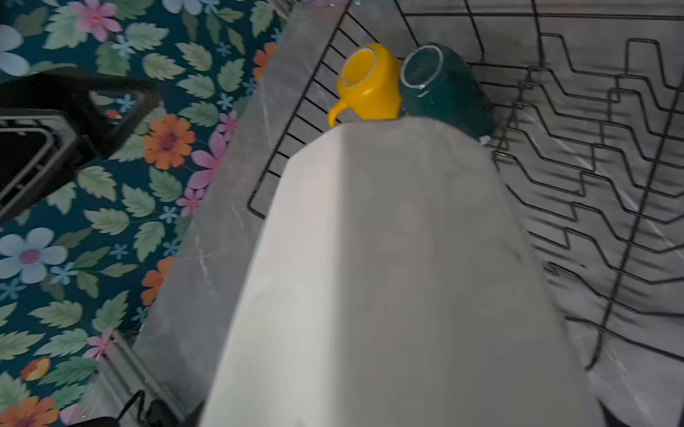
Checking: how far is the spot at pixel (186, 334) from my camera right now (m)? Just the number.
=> 0.680
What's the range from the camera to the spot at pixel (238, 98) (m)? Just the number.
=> 0.868
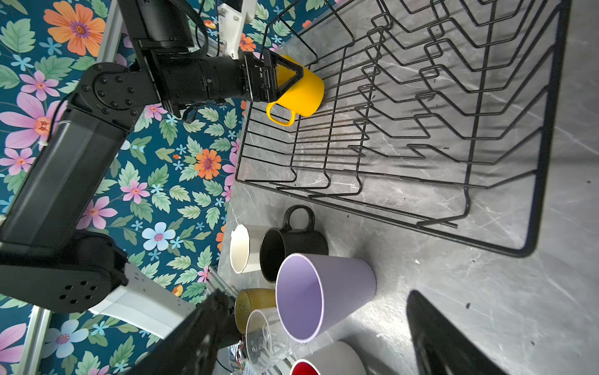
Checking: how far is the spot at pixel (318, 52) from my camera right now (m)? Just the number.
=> 0.506
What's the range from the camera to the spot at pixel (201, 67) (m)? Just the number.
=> 0.296
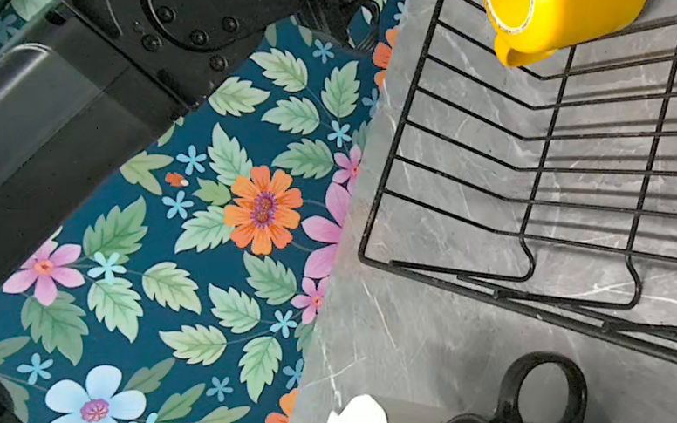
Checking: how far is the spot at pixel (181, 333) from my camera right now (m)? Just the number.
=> 0.802
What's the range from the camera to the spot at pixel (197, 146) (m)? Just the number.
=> 0.809
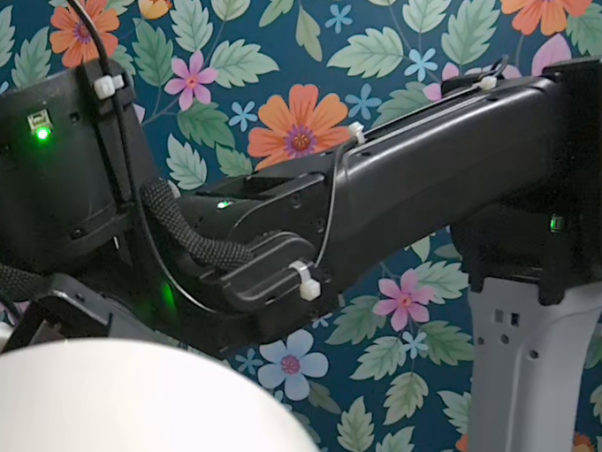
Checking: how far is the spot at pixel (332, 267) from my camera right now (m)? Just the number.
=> 0.293
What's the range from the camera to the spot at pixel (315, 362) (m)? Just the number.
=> 0.793
